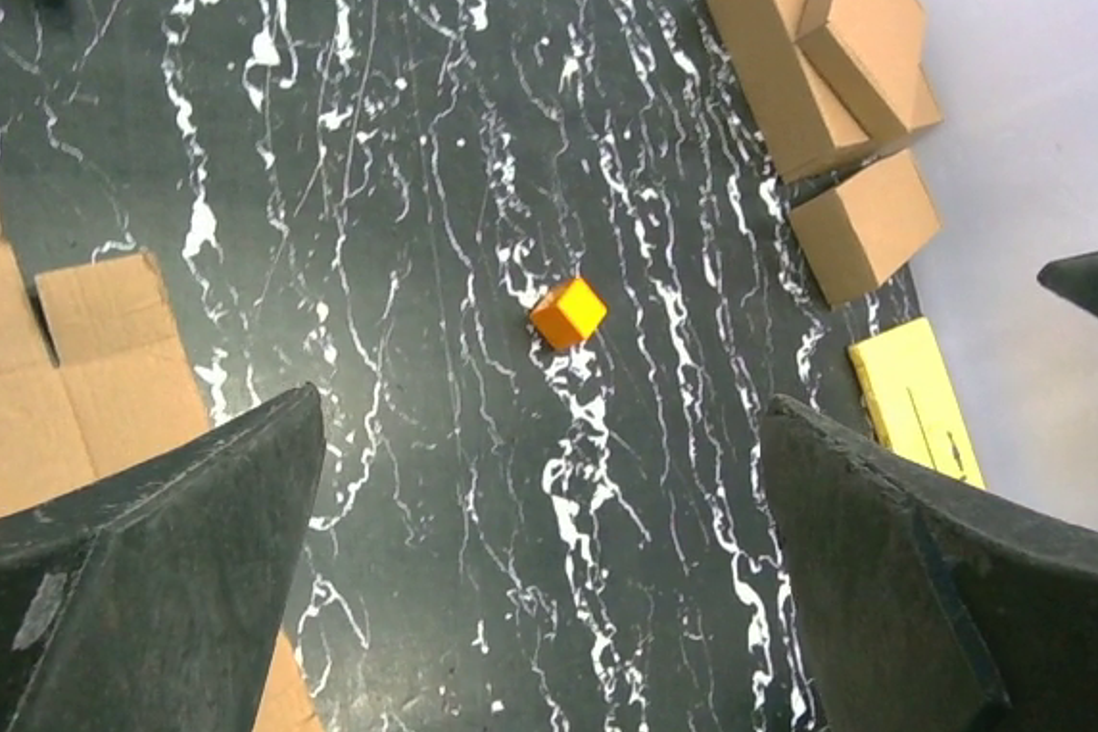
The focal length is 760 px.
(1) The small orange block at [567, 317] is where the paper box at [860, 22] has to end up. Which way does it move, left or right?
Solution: left
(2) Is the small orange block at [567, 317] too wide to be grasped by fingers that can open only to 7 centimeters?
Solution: no
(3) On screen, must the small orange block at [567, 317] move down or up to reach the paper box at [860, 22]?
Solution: up
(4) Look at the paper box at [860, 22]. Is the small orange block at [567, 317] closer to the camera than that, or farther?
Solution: closer
